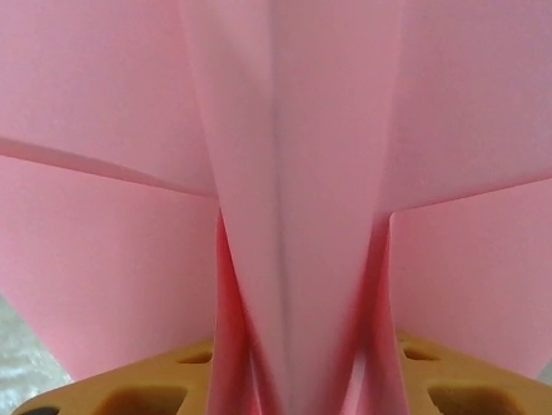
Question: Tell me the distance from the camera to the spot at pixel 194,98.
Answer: Estimated at 8.3 centimetres.

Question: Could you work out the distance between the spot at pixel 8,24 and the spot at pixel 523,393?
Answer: It's about 9.8 centimetres.

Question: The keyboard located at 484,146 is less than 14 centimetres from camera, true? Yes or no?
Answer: I'd need a view that shows the keyboard, and this one doesn't.

